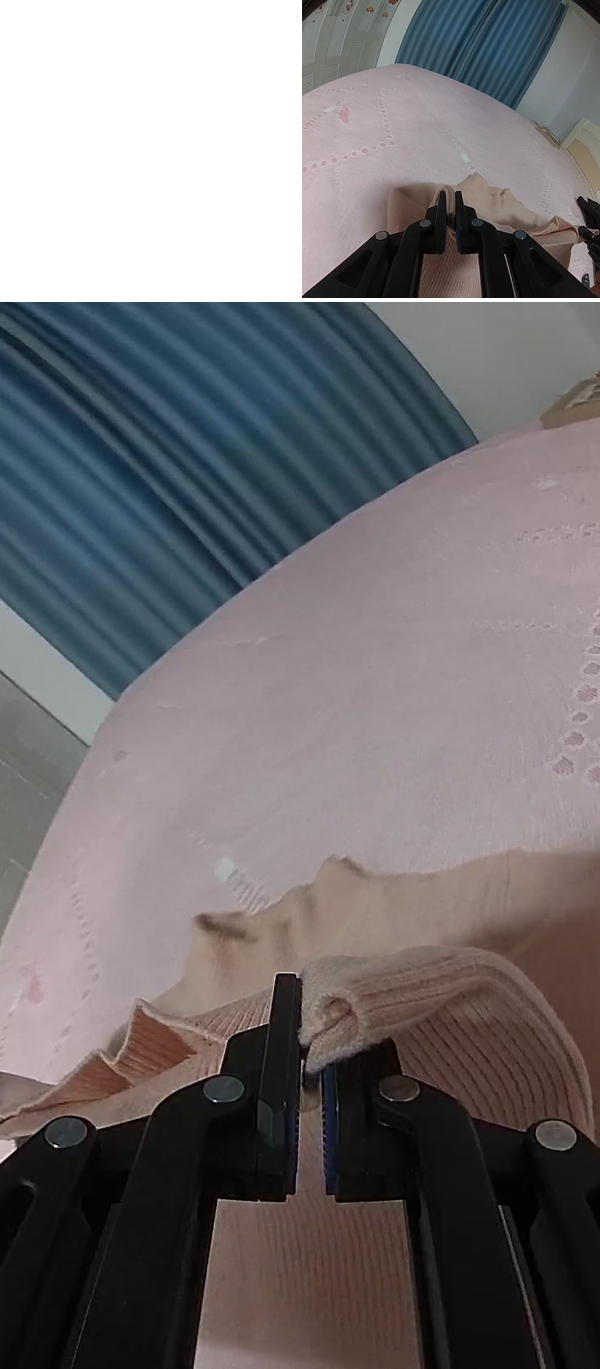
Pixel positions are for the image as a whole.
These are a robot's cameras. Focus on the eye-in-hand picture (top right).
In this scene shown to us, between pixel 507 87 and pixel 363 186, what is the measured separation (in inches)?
80.88

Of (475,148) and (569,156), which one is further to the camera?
(569,156)

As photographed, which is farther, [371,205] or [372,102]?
[372,102]

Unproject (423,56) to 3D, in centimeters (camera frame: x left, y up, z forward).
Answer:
(37.3, 129.1, 162.8)

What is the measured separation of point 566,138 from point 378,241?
7.029 feet

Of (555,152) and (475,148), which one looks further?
(555,152)

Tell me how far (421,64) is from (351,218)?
6.662 ft

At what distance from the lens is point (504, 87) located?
1769 mm

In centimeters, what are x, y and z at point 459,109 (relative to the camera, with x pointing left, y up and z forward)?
(-4.2, 19.3, 66.4)

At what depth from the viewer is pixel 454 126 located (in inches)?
19.63

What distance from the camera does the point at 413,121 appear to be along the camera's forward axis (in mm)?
417

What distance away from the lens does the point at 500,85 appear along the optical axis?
1.76 metres

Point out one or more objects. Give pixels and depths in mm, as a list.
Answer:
- pink bedspread (406, 128): 377 mm

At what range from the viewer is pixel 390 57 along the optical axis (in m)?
1.66

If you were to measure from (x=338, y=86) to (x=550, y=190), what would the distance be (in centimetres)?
100.5

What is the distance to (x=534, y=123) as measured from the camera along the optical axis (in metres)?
1.98

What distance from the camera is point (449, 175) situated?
0.31 metres

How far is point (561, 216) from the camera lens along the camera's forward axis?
0.36 metres
